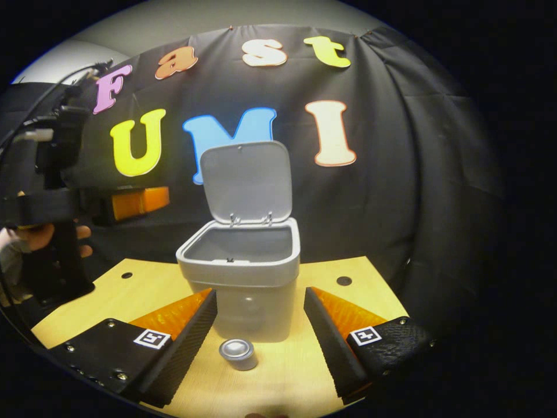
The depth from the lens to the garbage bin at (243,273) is 25 cm.
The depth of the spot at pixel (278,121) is 60 cm.
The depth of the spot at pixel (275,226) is 43 cm.
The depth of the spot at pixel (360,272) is 61 cm.
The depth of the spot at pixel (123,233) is 65 cm.
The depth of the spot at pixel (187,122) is 57 cm.
